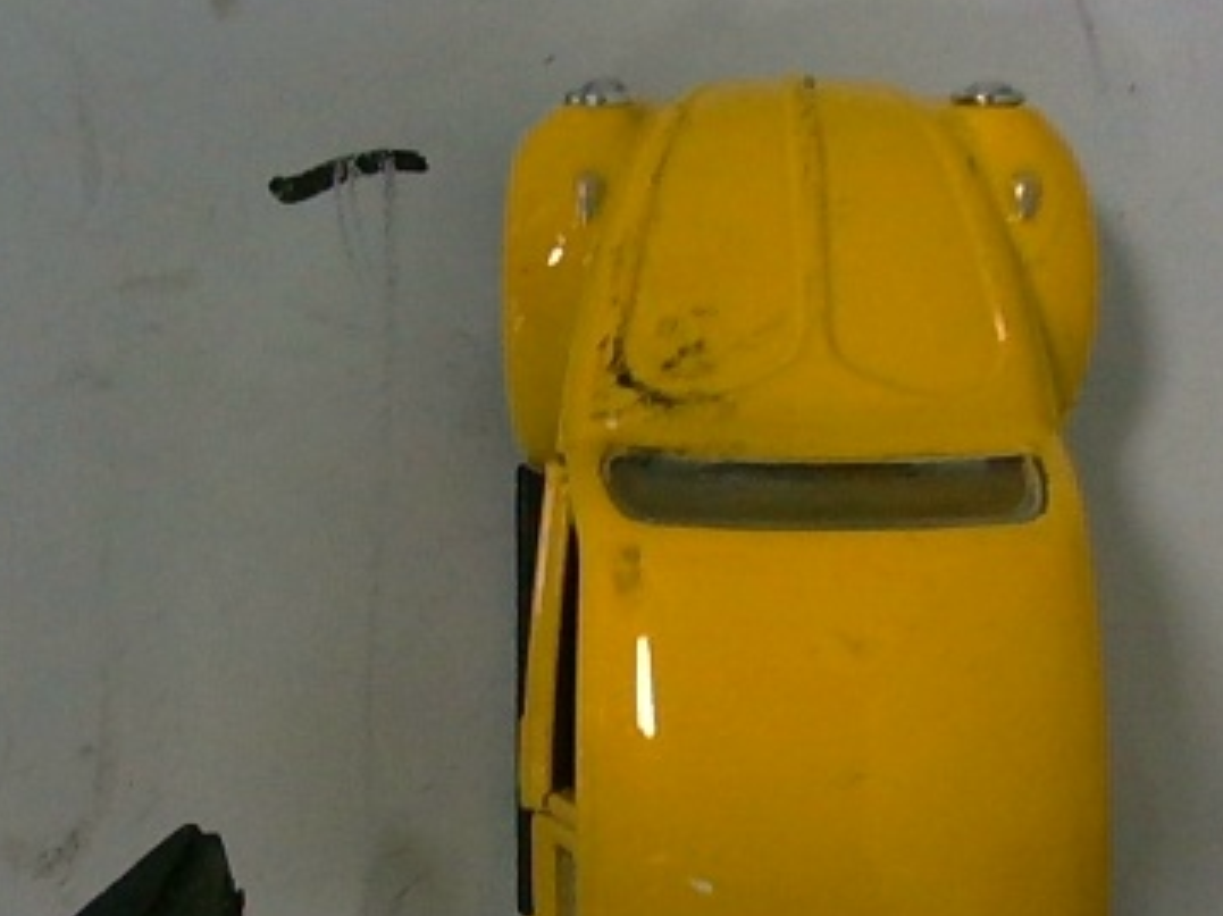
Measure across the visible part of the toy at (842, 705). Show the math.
True size ≈ 3.9 cm
Opposite edges: (524, 707), (1103, 705)
Size in the image = √((1103 − 524)² + (707 − 705)²) = 579 px
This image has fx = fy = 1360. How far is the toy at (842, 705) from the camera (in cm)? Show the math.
Distance = focal length × true size ÷ size in the image = 1360 × 3.9 ÷ 579 = 9.2 cm
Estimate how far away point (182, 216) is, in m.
0.124
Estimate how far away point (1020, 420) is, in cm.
9.4
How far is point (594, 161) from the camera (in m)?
0.102
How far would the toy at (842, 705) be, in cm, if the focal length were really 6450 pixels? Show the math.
Distance = focal length × true size ÷ size in the image = 6450 × 3.9 ÷ 579 = 43.4 cm
